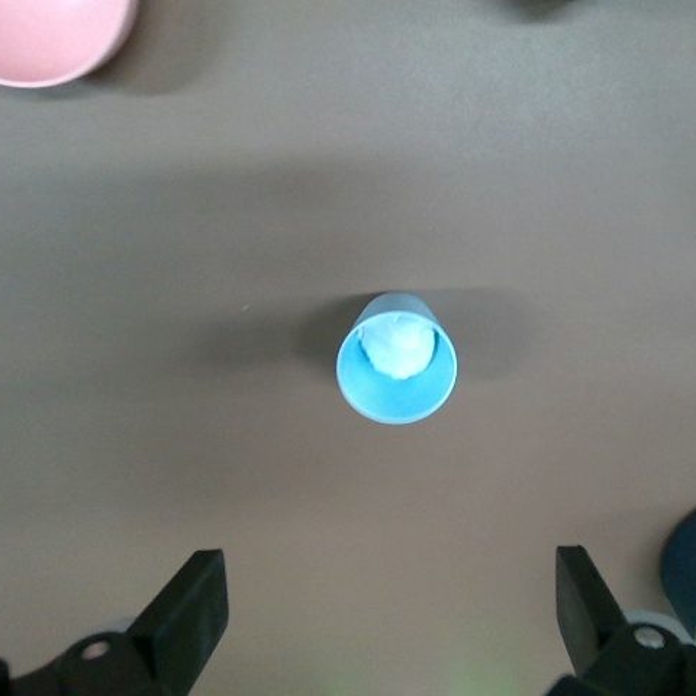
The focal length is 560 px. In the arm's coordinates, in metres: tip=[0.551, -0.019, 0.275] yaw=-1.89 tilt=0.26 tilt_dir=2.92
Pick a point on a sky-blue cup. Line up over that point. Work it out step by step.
Sky-blue cup: pixel (386, 399)
Going straight down, the gripper lands at: (401, 312)
Gap right in the image ≈ -0.012 m
Gap up in the image ≈ -0.060 m
Image right, in the arm's axes = (cos(yaw), sin(yaw)) = (cos(-1.89), sin(-1.89)) = (-0.314, -0.949)
Image up, in the arm's axes = (-sin(yaw), cos(yaw)) = (0.949, -0.314)
Move = gap right * image right + gap up * image up = -0.012 * (-0.314, -0.949) + (-0.060) * (0.949, -0.314) = (-0.053, 0.030) m
New position = tip + move = (0.551, -0.019) + (-0.053, 0.030) = (0.498, 0.011) m
Length of the move = sqrt((-0.053)^2 + 0.030^2) = 0.061 m
Already lined up (within 0.02 m)? 0.061 >= 0.02, so no
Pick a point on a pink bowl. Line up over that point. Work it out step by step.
Pink bowl: pixel (18, 42)
Going straight down, the gripper lands at: (401, 312)
Gap right in the image ≈ -0.229 m
Gap up in the image ≈ 0.167 m
Image right, in the arm's axes = (cos(yaw), sin(yaw)) = (cos(-1.89), sin(-1.89)) = (-0.314, -0.949)
Image up, in the arm's axes = (-sin(yaw), cos(yaw)) = (0.949, -0.314)
Move = gap right * image right + gap up * image up = -0.229 * (-0.314, -0.949) + 0.167 * (0.949, -0.314) = (0.230, 0.165) m
New position = tip + move = (0.551, -0.019) + (0.230, 0.165) = (0.781, 0.146) m
Length of the move = sqrt(0.230^2 + 0.165^2) = 0.283 m
Already lined up (within 0.02 m)? 0.283 >= 0.02, so no
